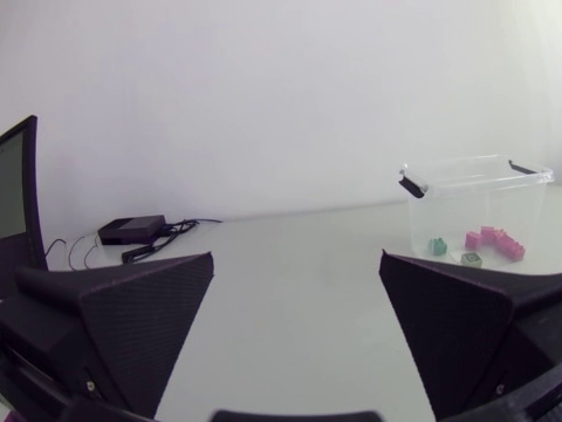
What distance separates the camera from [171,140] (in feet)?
2.614

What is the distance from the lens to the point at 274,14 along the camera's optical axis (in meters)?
0.628

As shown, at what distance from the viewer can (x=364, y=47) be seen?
2.084ft

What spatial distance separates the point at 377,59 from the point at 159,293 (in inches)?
31.50

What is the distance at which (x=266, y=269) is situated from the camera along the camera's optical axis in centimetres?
54.5

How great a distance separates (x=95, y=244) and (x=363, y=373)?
3.123 ft

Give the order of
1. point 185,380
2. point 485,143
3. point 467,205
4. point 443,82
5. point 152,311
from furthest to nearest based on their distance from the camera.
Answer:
point 485,143 > point 443,82 > point 467,205 > point 185,380 > point 152,311

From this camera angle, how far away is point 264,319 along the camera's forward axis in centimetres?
39.7

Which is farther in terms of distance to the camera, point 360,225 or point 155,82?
point 155,82

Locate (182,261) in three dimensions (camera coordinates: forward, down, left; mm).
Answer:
(82, 17, 33)

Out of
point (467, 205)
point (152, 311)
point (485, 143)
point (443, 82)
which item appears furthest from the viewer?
point (485, 143)

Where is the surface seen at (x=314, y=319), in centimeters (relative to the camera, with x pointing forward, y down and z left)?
(38.1, 16.7, -4.9)

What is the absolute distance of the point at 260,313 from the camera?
1.357 ft

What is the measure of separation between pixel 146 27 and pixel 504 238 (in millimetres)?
1147

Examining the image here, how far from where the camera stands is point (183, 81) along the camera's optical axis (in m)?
0.728

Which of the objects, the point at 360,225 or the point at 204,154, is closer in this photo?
the point at 360,225

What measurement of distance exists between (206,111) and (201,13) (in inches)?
13.20

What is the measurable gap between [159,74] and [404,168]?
0.781m

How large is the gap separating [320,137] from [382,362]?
2.031ft

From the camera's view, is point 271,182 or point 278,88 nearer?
point 278,88

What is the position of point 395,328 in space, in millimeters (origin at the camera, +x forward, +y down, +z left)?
(323, 169, -157)

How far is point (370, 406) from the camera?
0.220 m

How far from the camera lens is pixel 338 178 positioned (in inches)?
30.68
